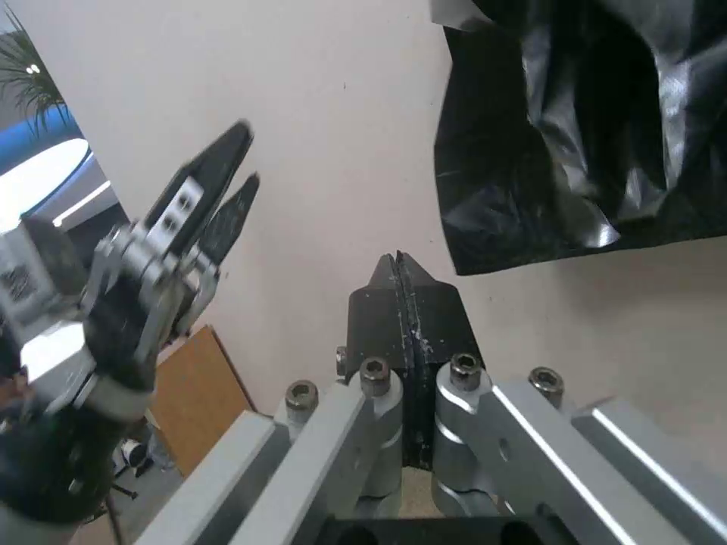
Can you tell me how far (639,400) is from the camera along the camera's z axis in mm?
485
